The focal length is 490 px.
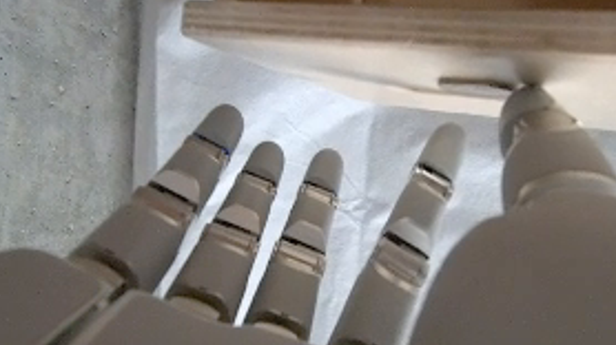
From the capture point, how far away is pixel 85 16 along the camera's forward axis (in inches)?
19.37

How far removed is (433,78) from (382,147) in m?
0.373

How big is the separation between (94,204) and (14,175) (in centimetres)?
11.2

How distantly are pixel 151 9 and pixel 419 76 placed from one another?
1.421 feet

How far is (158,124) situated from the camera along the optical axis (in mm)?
497

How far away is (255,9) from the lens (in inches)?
5.42

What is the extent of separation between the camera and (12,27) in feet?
1.353

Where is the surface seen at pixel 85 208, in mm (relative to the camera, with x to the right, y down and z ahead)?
(-225, 36, 520)

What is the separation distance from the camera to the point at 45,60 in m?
0.450

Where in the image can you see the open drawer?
(488, 32)

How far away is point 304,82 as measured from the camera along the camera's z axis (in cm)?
49.5

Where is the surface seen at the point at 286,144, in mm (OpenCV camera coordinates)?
(-19, -25, 509)

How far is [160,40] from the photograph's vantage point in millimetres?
497

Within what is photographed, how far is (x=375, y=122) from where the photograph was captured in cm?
51.6
